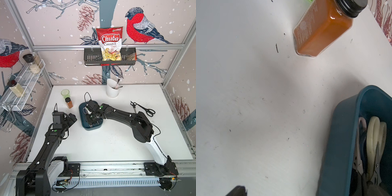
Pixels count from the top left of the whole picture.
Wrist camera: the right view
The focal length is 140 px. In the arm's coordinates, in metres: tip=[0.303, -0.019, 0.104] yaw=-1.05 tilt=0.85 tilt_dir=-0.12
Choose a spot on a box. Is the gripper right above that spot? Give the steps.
Box: at (336, 142)
Spot straight below the gripper: (266, 168)
Gap right in the image ≈ 0.091 m
Gap up in the image ≈ 0.030 m
Image right, in the arm's axes = (cos(yaw), sin(yaw)) = (cos(-1.05), sin(-1.05)) = (0.498, -0.867)
Image up, in the arm's axes = (-sin(yaw), cos(yaw)) = (0.867, 0.498)
Move = gap right · image right + gap up · image up = 0.091 · (0.498, -0.867) + 0.030 · (0.867, 0.498) = (0.071, -0.064) m
New position = tip + move = (0.303, -0.019) + (0.071, -0.064) = (0.374, -0.083) m
Length of the move = √(0.071² + (-0.064)²) = 0.096 m
Lined up (within 0.02 m)? 0.096 ≥ 0.02, so no
